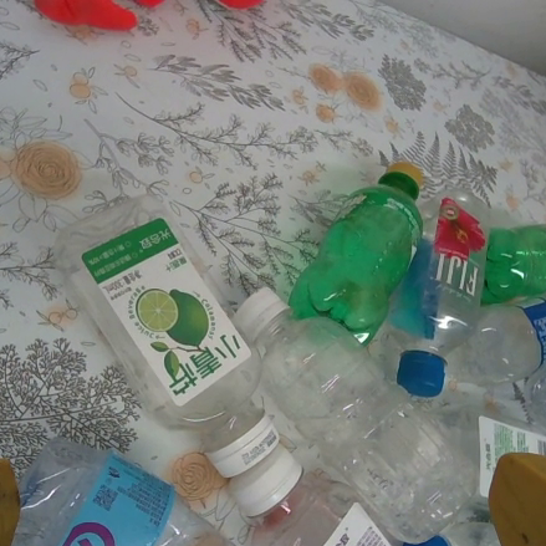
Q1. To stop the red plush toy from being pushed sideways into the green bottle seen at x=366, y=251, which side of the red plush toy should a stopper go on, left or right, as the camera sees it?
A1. right

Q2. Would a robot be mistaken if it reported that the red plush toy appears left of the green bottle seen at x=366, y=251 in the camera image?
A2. no

